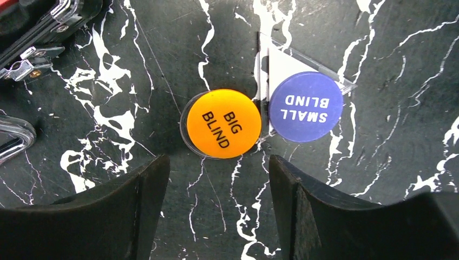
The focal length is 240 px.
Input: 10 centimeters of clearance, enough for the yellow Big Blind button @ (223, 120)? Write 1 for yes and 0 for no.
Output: 1
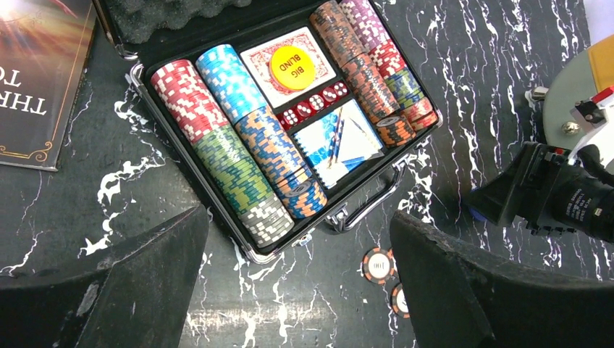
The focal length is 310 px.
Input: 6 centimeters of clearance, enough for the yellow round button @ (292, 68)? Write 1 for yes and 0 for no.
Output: 1
